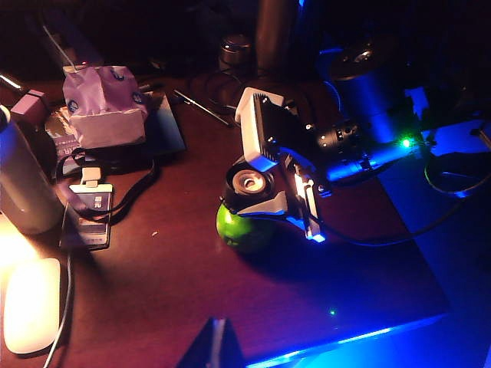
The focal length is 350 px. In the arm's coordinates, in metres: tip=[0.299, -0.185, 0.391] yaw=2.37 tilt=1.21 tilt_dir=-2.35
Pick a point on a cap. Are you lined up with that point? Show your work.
Cap: pixel (247, 183)
Spot straight below the gripper: below the image
Gap right in the image ~ 0.008 m
Gap up in the image ~ 0.242 m
Image right, in the arm's axes = (cos(yaw), sin(yaw)) = (cos(2.37), sin(2.37)) = (-0.717, 0.697)
Image up, in the arm's axes = (-sin(yaw), cos(yaw)) = (-0.697, -0.717)
Move = gap right * image right + gap up * image up = 0.008 * (-0.717, 0.697) + 0.242 * (-0.697, -0.717) = (-0.174, -0.168) m
New position = tip + move = (0.299, -0.185) + (-0.174, -0.168) = (0.125, -0.353) m
Distance to move = sqrt((-0.174)**2 + (-0.168)**2) = 0.242 m
Lined up (within 0.02 m)? 0.242 >= 0.02, so no
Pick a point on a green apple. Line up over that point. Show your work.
Green apple: pixel (239, 228)
Spot straight below the gripper: below the image
Gap right in the image ~ 0.000 m
Gap up in the image ~ 0.211 m
Image right, in the arm's axes = (cos(yaw), sin(yaw)) = (cos(2.37), sin(2.37)) = (-0.717, 0.697)
Image up, in the arm's axes = (-sin(yaw), cos(yaw)) = (-0.697, -0.717)
Move = gap right * image right + gap up * image up = 0.000 * (-0.717, 0.697) + 0.211 * (-0.697, -0.717) = (-0.147, -0.151) m
New position = tip + move = (0.299, -0.185) + (-0.147, -0.151) = (0.152, -0.336) m
Distance to move = sqrt((-0.147)**2 + (-0.151)**2) = 0.211 m
Lined up already (within 0.02 m)? 0.211 >= 0.02, so no
